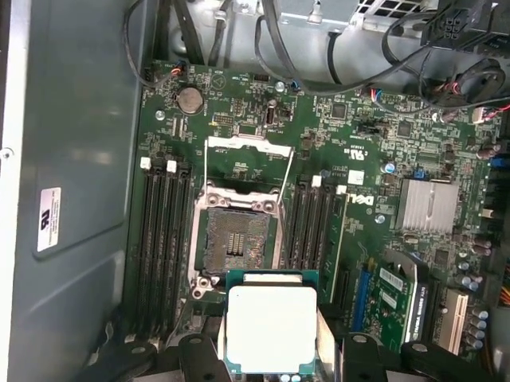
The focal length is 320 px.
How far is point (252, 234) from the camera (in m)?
0.269
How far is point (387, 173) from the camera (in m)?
0.274
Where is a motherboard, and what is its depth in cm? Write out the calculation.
Position in the image: (260, 174)
Opposite edges: (132, 197), (493, 227)
Size in pixels = sqrt((493 - 132)^2 + (227 - 197)^2) = 362 px
Actual size: about 31.5 cm
Depth = focal length * actual size / size in pixels = 320 * 31.5 / 362 = 27.8 cm
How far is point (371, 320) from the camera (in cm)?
25.5
